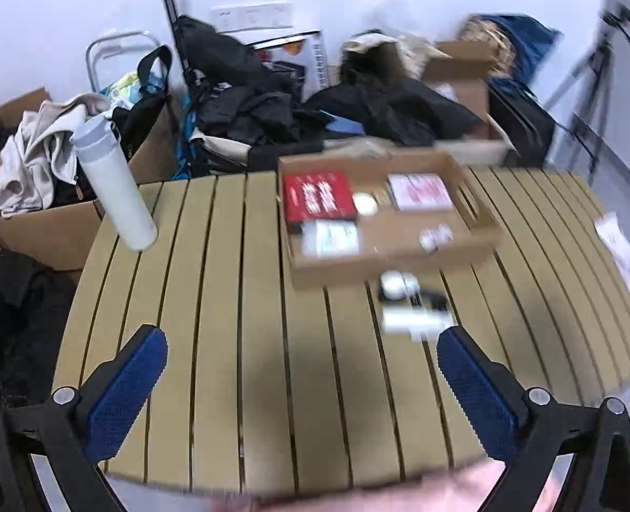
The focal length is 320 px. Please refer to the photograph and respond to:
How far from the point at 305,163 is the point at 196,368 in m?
0.353

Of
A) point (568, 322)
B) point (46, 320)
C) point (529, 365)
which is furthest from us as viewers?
point (46, 320)

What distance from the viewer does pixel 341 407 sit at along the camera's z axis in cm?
34.2

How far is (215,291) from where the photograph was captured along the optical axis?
43.3 cm

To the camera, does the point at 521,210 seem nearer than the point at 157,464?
No

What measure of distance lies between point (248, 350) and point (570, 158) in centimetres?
161.6

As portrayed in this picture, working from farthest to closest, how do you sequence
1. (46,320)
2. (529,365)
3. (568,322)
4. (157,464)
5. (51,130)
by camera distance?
1. (46,320)
2. (51,130)
3. (568,322)
4. (529,365)
5. (157,464)

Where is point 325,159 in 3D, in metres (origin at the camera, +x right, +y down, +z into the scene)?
(0.017, -0.158, 0.513)

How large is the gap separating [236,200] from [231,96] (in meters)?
0.283

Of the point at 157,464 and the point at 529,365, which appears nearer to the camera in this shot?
the point at 157,464

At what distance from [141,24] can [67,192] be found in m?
0.601

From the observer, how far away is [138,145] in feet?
2.159

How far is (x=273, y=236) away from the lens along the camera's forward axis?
0.494 metres

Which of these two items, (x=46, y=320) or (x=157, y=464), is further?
(x=46, y=320)

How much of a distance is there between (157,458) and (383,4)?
1.178 metres

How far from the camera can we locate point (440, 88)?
67.2 centimetres

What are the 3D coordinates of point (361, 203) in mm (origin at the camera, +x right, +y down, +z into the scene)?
(75, -85, 511)

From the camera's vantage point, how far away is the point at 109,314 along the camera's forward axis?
1.310ft

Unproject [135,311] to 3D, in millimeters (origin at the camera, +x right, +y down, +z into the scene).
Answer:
(-255, 84, 407)

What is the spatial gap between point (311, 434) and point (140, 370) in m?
0.293

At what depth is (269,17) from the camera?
0.777m

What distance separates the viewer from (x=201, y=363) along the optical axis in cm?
36.8

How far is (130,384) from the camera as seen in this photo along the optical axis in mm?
77
